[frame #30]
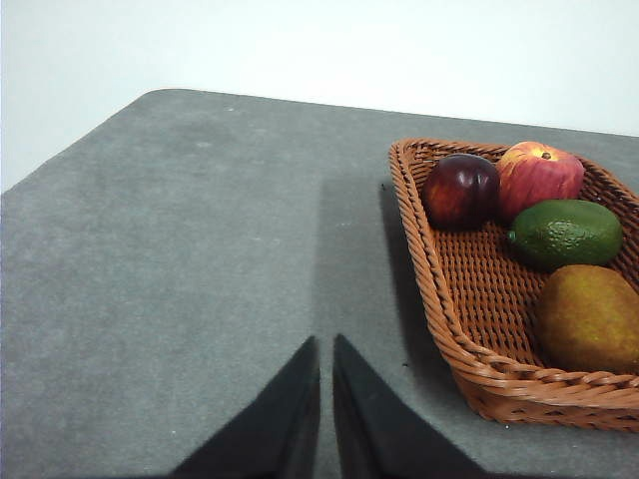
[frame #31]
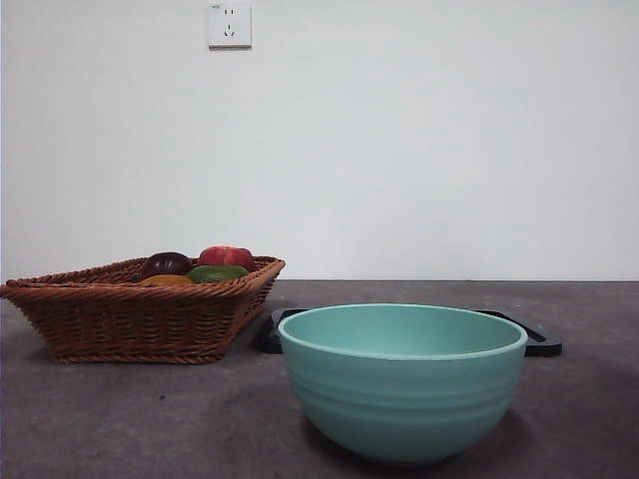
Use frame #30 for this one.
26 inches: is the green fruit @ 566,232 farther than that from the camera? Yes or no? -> no
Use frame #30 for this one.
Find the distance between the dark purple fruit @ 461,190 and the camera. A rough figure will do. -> 14 inches
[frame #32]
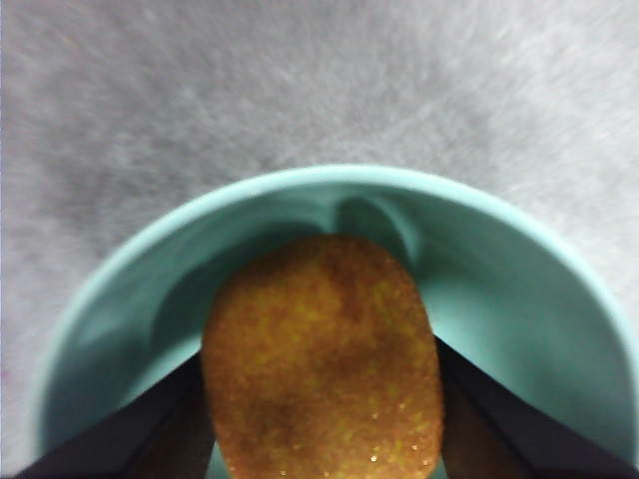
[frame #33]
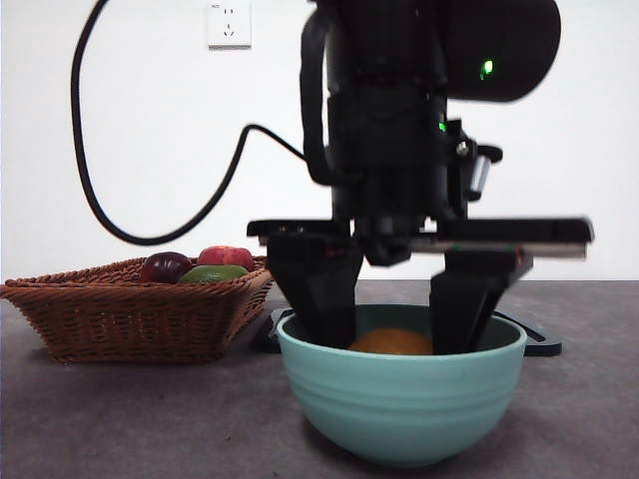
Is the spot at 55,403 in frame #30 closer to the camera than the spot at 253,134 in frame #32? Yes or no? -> no
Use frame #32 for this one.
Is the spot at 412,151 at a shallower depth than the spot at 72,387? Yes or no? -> no
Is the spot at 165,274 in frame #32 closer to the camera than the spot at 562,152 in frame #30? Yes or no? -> yes
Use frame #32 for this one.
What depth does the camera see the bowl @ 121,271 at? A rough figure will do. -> 4 inches
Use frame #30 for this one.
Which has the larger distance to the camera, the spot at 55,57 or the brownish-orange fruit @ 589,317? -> the spot at 55,57
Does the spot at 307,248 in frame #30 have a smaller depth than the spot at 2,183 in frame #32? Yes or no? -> no
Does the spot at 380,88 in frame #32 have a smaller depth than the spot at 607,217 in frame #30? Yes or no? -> yes
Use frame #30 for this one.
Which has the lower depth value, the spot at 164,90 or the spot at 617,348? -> the spot at 617,348
